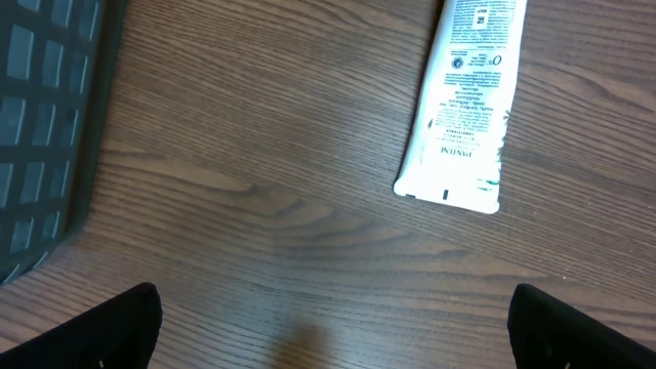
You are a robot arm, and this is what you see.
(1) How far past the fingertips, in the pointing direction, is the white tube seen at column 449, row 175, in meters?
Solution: Still 0.148 meters.
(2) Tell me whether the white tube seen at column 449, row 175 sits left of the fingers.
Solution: No.
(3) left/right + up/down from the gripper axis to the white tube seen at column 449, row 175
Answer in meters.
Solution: You'd move 0.087 meters right and 0.027 meters down.
